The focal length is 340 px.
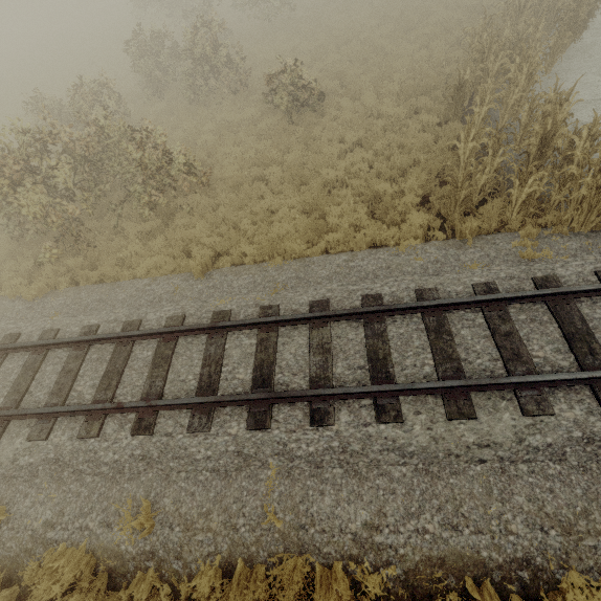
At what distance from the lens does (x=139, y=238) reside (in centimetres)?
1010

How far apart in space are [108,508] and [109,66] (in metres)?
28.2

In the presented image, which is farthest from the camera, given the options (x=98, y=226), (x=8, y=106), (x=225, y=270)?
(x=8, y=106)

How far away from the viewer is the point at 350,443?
5017 mm

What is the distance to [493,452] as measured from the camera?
4.64 metres

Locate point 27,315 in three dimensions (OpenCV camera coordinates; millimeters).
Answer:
(-6877, 388, 8519)

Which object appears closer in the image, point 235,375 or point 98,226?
point 235,375

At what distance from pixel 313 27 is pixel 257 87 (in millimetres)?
8307

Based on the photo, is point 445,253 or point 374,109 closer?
point 445,253

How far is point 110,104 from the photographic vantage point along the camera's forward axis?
46.3 ft

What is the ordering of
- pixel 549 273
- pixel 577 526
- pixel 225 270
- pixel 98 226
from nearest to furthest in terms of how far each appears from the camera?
pixel 577 526, pixel 549 273, pixel 225 270, pixel 98 226

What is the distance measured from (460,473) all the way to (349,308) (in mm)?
3219

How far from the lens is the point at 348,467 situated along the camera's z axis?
16.2 feet

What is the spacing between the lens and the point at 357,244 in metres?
8.04

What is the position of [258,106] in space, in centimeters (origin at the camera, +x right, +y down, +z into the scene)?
(-174, -799, 1386)

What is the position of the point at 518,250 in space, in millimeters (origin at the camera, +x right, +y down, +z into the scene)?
(4447, -1009, 6784)

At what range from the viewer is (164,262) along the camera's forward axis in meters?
9.19

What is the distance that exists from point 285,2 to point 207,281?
19990 mm

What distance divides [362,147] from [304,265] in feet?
20.1

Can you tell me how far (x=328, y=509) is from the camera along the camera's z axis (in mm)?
4668

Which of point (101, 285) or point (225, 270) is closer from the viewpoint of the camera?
point (225, 270)

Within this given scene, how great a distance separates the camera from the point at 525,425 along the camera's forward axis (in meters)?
4.69

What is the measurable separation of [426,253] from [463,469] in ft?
14.0
